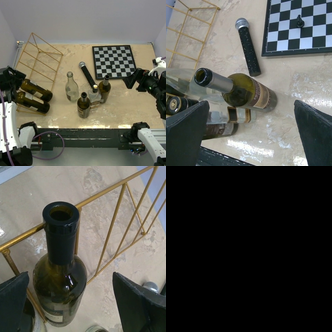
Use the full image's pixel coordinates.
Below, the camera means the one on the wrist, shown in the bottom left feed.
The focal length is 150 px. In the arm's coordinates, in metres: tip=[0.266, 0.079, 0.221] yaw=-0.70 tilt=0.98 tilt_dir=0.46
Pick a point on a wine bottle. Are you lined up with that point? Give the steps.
Wine bottle: pixel (59, 280)
Going straight down, the gripper lands at: (63, 272)
Error right in the picture ≈ -0.001 m
Error up in the picture ≈ -0.009 m
Picture right, in the arm's axes = (cos(yaw), sin(yaw)) = (cos(-0.70), sin(-0.70)) = (0.765, -0.644)
Picture up, in the arm's axes = (-sin(yaw), cos(yaw)) = (0.644, 0.765)
Move = error right · picture right + error up · picture up = -0.001 · (0.765, -0.644) + (-0.009) · (0.644, 0.765) = (-0.007, -0.006) m
New position = tip + move = (0.266, 0.079) + (-0.007, -0.006) = (0.259, 0.073) m
Length of the move = √((-0.007)² + (-0.006)²) = 0.009 m
Lined up (within 0.02 m)? 0.009 < 0.02, so yes
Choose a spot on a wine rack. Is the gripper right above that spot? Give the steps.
Wine rack: pixel (118, 206)
Going straight down, the gripper lands at: (63, 272)
Error right in the picture ≈ 0.096 m
Error up in the picture ≈ 0.093 m
Picture right, in the arm's axes = (cos(yaw), sin(yaw)) = (cos(-0.70), sin(-0.70)) = (0.765, -0.644)
Picture up, in the arm's axes = (-sin(yaw), cos(yaw)) = (0.644, 0.765)
Move = error right · picture right + error up · picture up = 0.096 · (0.765, -0.644) + 0.093 · (0.644, 0.765) = (0.133, 0.009) m
New position = tip + move = (0.266, 0.079) + (0.133, 0.009) = (0.399, 0.088) m
Length of the move = √(0.133² + 0.009²) = 0.133 m
Lined up (within 0.02 m)? 0.133 ≥ 0.02, so no
